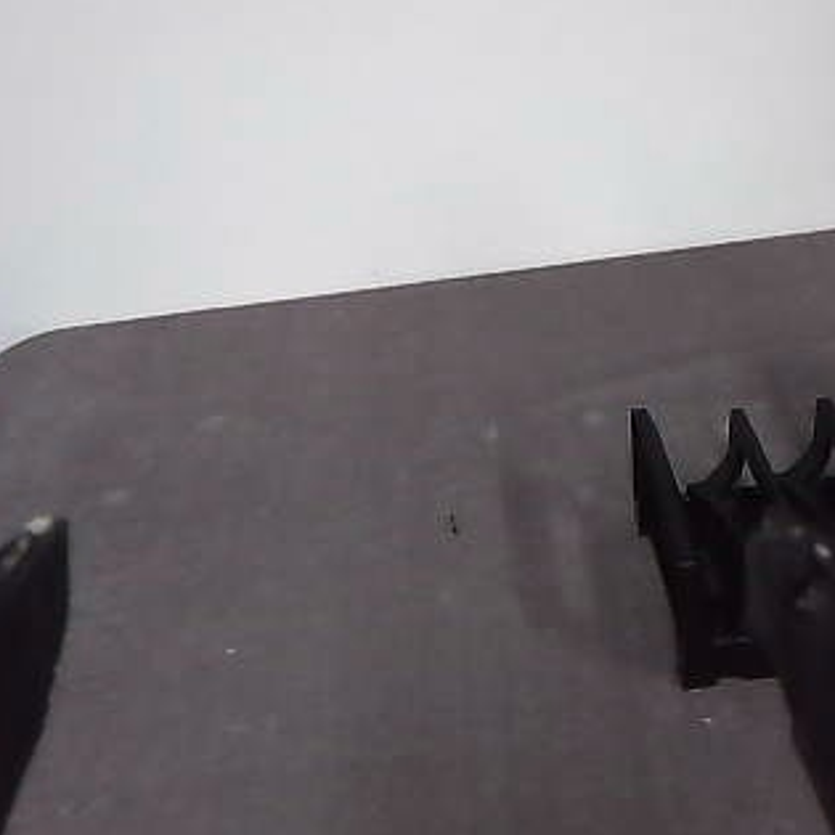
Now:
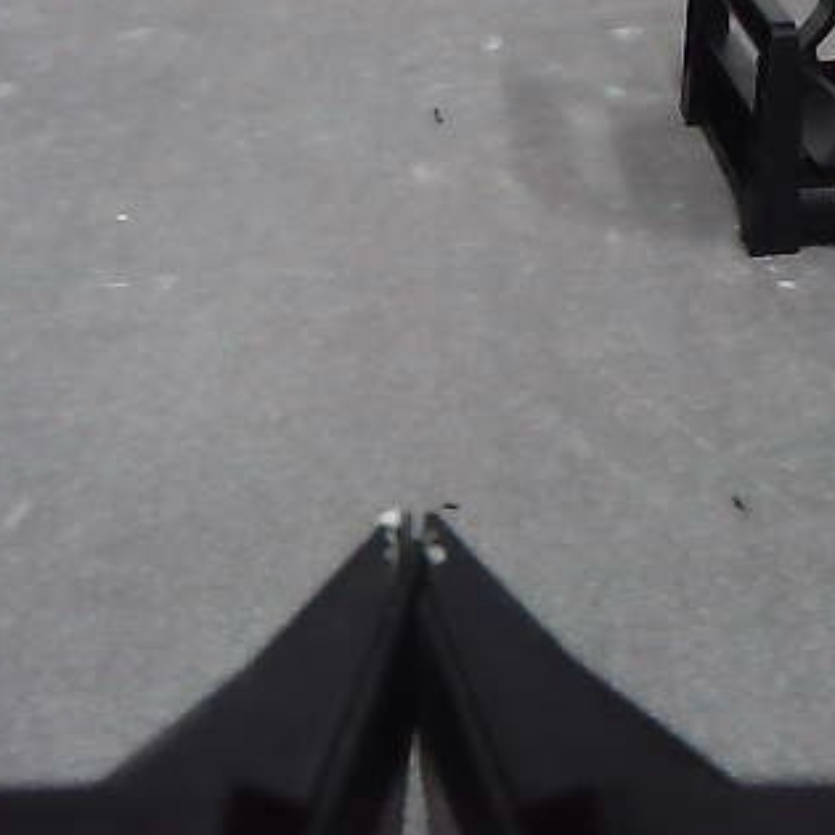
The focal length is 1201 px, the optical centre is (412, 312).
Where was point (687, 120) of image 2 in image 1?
[639, 531]
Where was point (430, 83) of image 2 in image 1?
[446, 483]
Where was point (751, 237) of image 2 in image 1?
[684, 670]
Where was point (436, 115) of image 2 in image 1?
[452, 524]
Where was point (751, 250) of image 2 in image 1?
[684, 683]
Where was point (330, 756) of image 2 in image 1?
on the gripper
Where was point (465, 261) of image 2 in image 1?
[482, 698]
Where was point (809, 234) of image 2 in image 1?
[723, 673]
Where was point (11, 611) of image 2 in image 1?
out of view
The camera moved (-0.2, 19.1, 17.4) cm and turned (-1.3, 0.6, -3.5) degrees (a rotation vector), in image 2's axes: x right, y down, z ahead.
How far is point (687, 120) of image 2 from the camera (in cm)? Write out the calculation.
Match in image 1: (639, 531)
Lens distortion: small
With the camera's turn undone = (639, 531) rotated by (1.3, -0.6, 3.5) degrees = (612, 516)
Disparity in y = 516 − 120 = 396 px
Pixels from centre = 516 − 312 = 204 px
Depth = (focal length × move down − pixels from centre × move ahead) ÷ disparity = (1201 × 19.1 − 204 × 17.4) ÷ 396 = (22939.1 − 3549.6) ÷ 396 = 19389.5 ÷ 396 = 49.0 cm
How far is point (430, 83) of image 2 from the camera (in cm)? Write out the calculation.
Match in image 1: (446, 483)
Lens distortion: small
With the camera's turn undone = (446, 483) rotated by (1.3, -0.6, 3.5) degrees = (424, 457)
Disparity in y = 457 − 83 = 374 px
Pixels from centre = 457 − 312 = 145 px
Depth = (focal length × move down − pixels from centre × move ahead) ÷ disparity = (1201 × 19.1 − 145 × 17.4) ÷ 374 = (22939.1 − 2523) ÷ 374 = 20416.1 ÷ 374 = 54.6 cm
